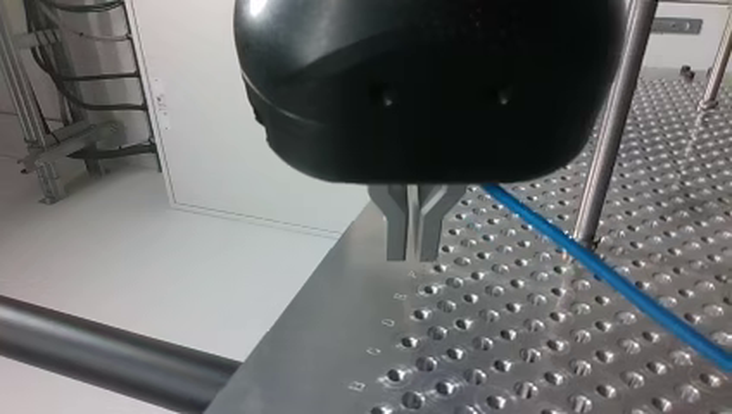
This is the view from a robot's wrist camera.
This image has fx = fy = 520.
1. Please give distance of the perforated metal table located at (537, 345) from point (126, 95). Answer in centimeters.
188.6
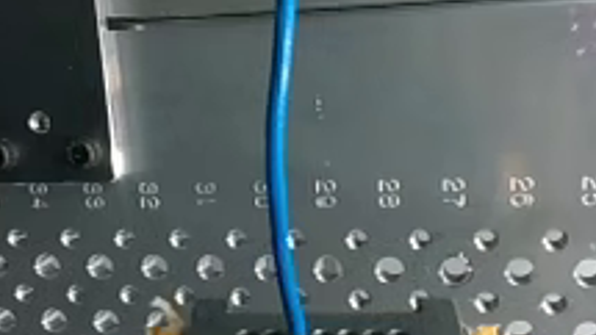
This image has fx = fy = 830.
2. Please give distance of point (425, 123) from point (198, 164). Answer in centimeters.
7.4
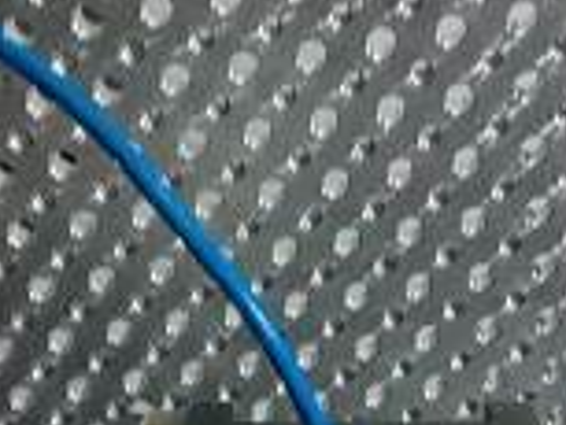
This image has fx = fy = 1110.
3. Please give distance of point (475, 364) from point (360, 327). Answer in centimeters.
4.1
